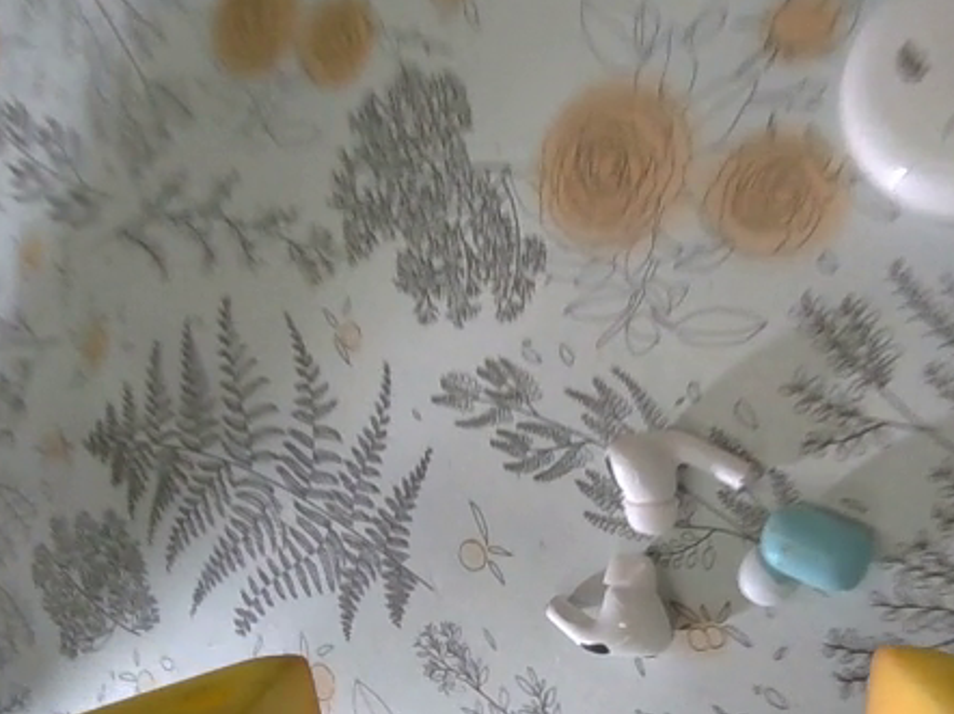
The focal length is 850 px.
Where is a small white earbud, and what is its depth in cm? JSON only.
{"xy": [631, 626], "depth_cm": 18.2}
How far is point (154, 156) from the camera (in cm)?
29.3
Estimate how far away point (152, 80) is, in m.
0.296
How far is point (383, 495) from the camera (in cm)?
23.4
